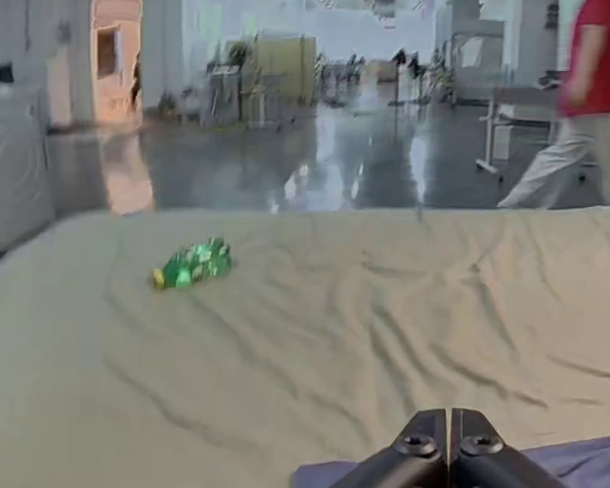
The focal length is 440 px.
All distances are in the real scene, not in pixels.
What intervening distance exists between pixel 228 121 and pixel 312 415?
20.541ft

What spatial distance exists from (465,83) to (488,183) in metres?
4.277

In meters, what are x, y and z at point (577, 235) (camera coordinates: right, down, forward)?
(0.624, -0.014, 0.877)

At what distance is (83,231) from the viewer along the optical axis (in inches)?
44.83

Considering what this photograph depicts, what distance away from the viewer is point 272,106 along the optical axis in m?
6.164

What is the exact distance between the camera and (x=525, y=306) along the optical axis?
25.17 inches

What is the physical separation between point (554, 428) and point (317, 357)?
12.45 inches

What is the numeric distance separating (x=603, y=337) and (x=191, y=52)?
727.2 centimetres

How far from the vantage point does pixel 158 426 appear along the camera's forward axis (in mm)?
487

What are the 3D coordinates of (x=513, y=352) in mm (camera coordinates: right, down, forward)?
(278, 155, 544)

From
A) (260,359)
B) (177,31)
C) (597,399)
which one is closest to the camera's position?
(597,399)

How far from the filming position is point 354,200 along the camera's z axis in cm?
291.2

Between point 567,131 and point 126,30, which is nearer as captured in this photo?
point 567,131

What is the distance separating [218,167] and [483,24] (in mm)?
5222

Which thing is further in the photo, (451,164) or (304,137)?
(304,137)

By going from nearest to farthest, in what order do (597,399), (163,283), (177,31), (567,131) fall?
(597,399), (163,283), (567,131), (177,31)

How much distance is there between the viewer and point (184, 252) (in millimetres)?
851

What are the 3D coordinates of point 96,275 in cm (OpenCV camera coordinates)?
(-44.4, 6.7, 88.3)

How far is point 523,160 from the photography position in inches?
143.62

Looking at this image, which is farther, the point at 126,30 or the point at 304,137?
the point at 126,30

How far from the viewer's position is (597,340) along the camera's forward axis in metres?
0.528

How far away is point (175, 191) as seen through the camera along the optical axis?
339.2cm

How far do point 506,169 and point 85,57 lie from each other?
7.016 metres
